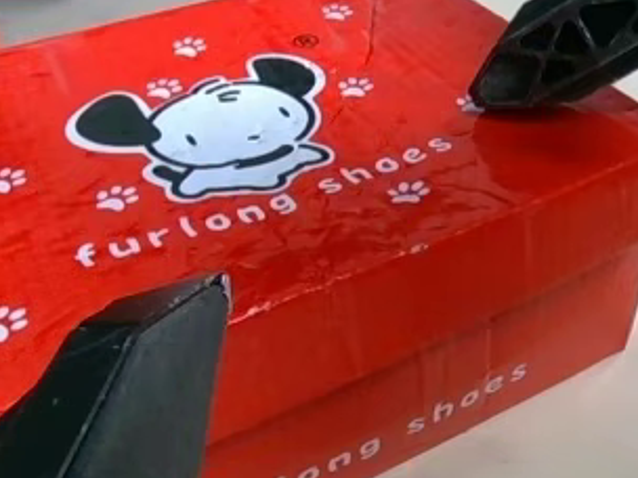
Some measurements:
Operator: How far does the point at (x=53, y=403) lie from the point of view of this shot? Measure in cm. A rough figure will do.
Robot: 7
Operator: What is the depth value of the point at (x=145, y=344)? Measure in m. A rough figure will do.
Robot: 0.08
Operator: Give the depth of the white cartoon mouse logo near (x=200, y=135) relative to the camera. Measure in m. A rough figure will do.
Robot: 0.22
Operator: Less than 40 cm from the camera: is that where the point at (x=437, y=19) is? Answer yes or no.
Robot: yes
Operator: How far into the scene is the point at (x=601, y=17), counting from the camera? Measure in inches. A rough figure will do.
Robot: 7
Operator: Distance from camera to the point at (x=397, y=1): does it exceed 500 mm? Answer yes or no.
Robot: no
